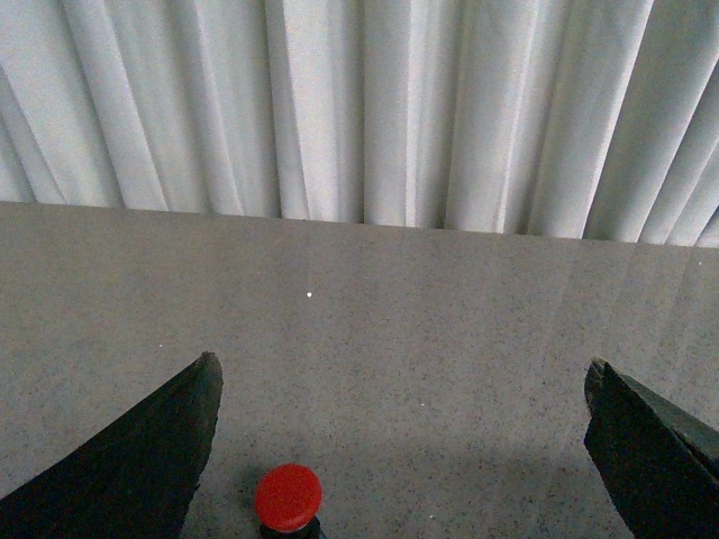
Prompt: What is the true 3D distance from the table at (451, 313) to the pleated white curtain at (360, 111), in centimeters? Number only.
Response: 31.5

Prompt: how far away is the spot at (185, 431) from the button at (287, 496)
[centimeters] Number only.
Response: 18.9

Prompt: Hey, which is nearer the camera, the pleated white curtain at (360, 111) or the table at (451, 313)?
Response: table

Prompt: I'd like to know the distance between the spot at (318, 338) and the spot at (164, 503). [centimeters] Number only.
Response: 40.3

